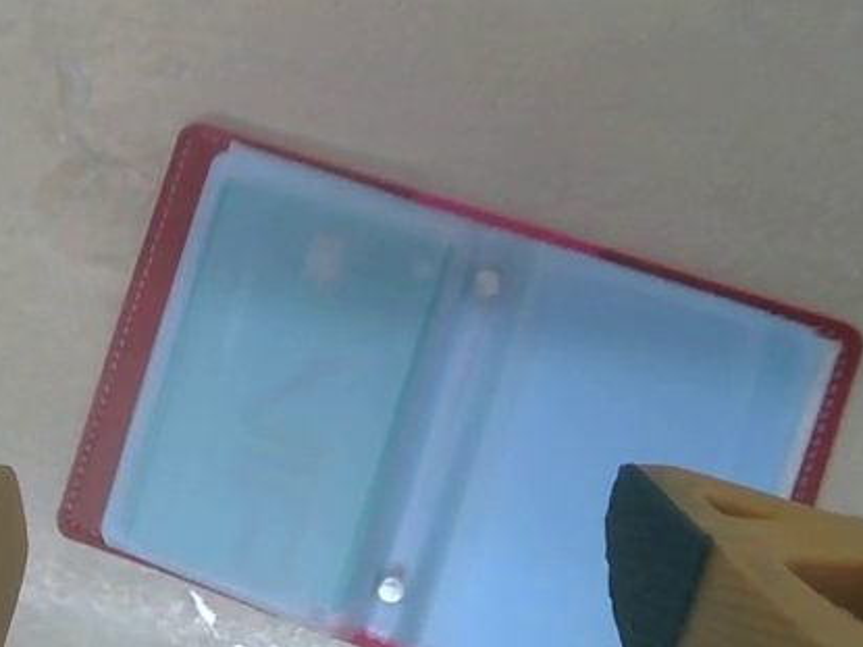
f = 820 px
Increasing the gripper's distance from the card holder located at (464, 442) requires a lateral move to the left.
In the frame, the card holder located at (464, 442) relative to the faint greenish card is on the right.
